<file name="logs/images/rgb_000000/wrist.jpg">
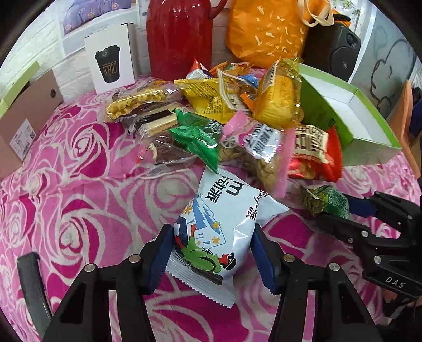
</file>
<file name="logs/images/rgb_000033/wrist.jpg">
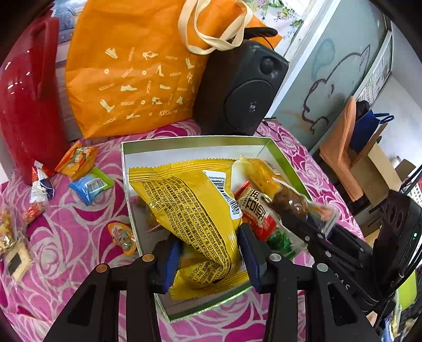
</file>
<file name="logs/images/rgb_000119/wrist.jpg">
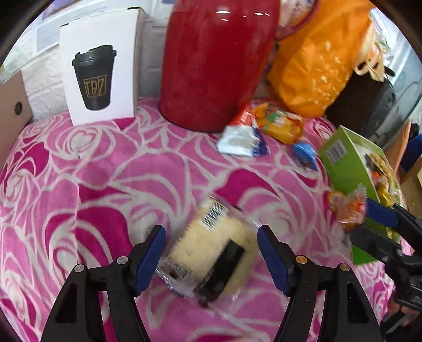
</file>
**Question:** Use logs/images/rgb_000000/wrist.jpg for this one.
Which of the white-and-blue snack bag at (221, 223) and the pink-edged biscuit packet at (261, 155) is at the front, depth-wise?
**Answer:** The white-and-blue snack bag is closer.

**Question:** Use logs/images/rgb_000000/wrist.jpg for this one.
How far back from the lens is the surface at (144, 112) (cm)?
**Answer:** Its depth is about 17.7 cm.

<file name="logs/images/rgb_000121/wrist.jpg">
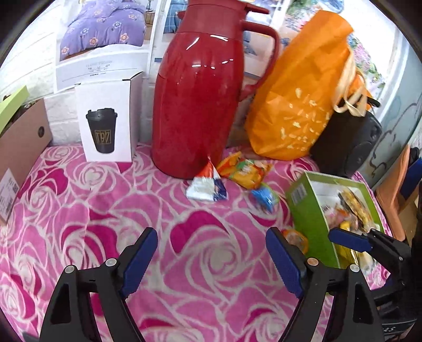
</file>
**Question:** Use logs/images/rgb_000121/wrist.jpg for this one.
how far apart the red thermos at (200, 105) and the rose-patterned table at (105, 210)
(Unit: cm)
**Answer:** 19.1 cm

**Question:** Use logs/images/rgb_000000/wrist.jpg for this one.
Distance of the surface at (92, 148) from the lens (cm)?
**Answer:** That's 16.7 cm.

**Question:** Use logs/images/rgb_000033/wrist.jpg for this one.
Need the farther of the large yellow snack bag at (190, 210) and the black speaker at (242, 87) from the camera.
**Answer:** The black speaker is further.

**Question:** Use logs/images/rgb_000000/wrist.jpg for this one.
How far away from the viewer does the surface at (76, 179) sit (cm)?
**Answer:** I'd estimate 14.6 cm.

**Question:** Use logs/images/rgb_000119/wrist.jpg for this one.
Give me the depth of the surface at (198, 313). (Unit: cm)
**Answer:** 9.2 cm, roughly.

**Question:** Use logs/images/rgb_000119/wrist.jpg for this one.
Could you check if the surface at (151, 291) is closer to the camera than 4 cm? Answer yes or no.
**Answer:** no

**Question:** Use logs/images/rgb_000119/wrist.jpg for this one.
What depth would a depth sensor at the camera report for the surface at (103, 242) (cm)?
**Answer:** It's roughly 9.9 cm from the lens.

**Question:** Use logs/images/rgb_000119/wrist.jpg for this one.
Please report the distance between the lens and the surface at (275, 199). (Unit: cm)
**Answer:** 16.0 cm or so.

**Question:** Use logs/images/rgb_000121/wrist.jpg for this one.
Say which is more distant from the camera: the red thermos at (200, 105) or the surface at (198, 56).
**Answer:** The red thermos at (200, 105), I'd say.

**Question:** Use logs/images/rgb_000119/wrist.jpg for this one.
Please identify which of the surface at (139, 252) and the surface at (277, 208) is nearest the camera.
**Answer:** The surface at (139, 252) is nearer.

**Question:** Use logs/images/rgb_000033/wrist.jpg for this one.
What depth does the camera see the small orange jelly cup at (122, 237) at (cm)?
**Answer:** Roughly 16.7 cm.

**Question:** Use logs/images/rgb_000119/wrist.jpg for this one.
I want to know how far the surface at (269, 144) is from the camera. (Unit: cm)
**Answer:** Looks like 20.2 cm.

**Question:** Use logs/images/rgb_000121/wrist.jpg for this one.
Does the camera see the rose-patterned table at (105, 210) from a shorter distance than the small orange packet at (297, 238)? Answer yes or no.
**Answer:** yes

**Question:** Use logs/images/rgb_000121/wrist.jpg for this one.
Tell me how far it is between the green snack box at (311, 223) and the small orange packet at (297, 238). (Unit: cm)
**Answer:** Close to 3.3 cm.

